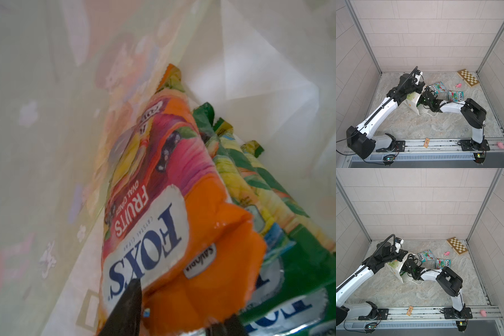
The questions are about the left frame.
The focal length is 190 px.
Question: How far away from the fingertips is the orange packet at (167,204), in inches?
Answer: 1.5 inches.

